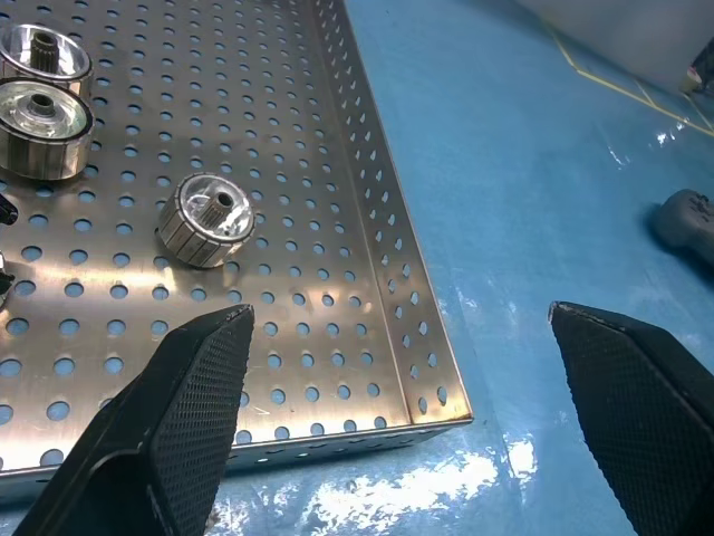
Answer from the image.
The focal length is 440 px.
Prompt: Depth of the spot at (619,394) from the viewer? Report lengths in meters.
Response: About 0.076 m

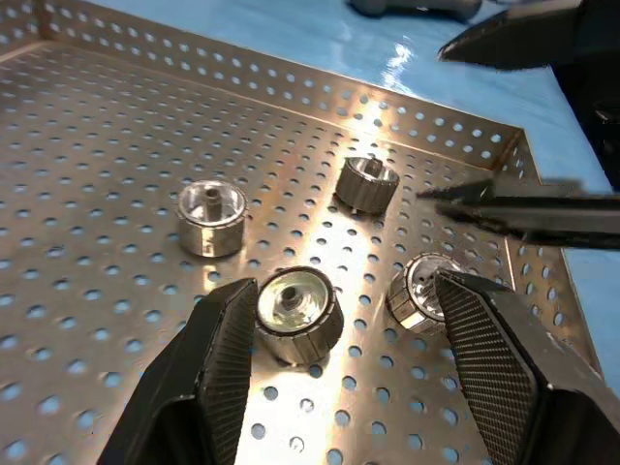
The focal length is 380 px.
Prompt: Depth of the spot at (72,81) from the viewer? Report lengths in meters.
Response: About 0.268 m

